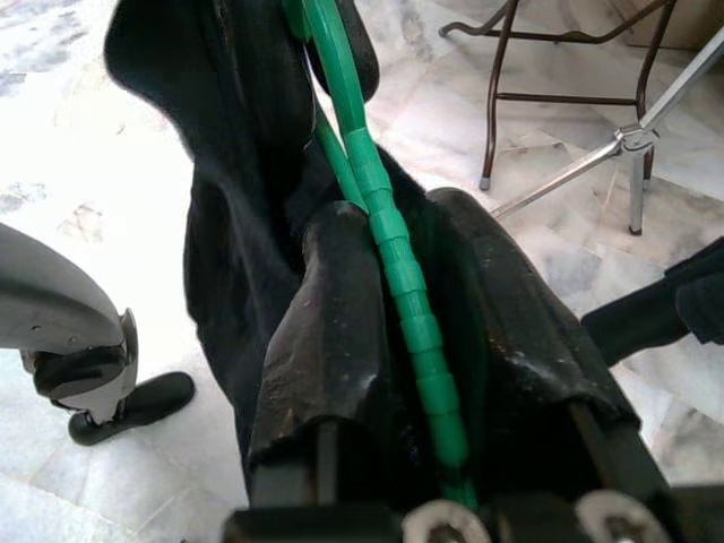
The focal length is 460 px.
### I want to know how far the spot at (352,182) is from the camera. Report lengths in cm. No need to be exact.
10 centimetres

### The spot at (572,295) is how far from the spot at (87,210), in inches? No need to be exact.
40 inches

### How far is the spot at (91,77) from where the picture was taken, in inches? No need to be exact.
43 inches

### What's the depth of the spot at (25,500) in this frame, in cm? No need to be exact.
67 centimetres

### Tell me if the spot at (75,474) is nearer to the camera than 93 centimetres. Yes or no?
yes

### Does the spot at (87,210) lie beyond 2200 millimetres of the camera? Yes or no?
no

